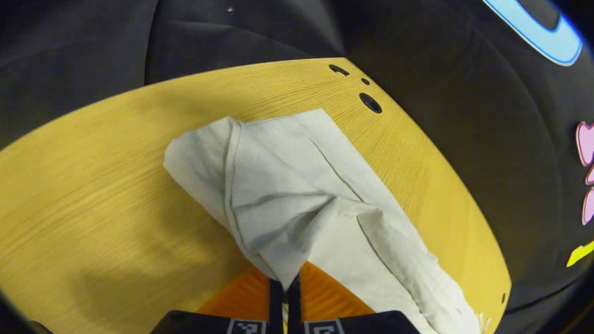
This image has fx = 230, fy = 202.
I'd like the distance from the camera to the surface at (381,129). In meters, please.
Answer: It's 0.350 m away.
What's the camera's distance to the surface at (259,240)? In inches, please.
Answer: Roughly 4.8 in from the viewpoint.
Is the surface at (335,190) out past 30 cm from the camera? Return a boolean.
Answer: false
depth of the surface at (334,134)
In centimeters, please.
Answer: Looks like 25.1 cm.
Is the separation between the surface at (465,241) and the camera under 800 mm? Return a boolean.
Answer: true
